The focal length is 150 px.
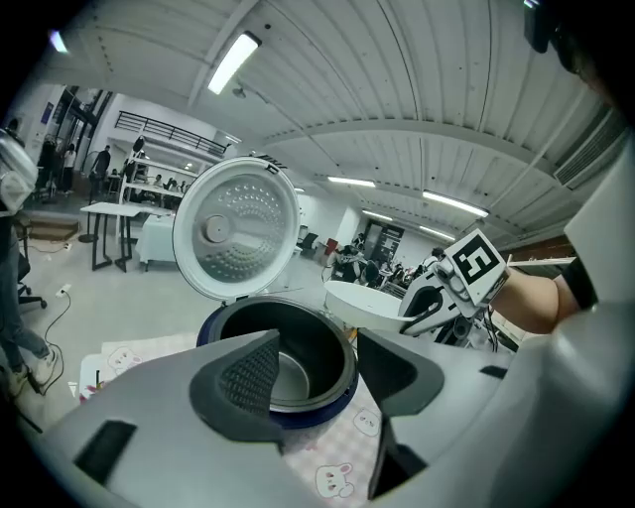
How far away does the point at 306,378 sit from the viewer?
0.951ft

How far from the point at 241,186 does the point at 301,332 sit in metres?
0.328

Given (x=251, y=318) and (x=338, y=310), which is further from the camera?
(x=251, y=318)

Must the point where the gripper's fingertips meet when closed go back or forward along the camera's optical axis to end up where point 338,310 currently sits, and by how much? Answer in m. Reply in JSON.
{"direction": "forward", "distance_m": 0.133}

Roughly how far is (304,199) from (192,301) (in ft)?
15.054

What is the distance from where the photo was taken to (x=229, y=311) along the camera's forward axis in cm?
23.7

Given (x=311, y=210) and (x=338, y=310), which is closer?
(x=338, y=310)

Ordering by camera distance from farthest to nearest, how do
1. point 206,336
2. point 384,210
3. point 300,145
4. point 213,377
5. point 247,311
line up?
point 384,210 → point 300,145 → point 247,311 → point 206,336 → point 213,377

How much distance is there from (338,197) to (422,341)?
505.1 centimetres

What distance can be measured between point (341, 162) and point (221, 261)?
3.675 m

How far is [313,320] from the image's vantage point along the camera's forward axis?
0.326 meters

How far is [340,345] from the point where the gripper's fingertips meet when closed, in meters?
0.195

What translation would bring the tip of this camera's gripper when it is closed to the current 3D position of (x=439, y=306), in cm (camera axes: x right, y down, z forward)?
(18.9, 2.5, 8.7)

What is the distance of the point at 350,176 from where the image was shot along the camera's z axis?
11.937 feet

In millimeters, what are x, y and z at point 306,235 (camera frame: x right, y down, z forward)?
(-363, -748, 5092)

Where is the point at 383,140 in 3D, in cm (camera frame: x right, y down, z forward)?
(105.4, -185.3, 190.6)

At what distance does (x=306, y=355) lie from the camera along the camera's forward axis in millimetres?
320

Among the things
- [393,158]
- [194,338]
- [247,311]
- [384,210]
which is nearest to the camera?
[247,311]

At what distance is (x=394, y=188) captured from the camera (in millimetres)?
3218

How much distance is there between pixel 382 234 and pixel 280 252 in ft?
16.951

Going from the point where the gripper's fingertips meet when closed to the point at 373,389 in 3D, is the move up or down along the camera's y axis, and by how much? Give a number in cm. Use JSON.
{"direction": "down", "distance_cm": 2.2}

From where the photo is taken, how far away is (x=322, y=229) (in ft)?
16.156

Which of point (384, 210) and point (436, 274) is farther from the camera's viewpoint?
point (384, 210)

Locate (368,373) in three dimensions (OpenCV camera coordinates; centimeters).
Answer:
(3.1, 6.9, 7.4)

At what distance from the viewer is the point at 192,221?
17.3 cm

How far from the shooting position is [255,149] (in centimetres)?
303.4

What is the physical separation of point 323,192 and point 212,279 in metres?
5.098
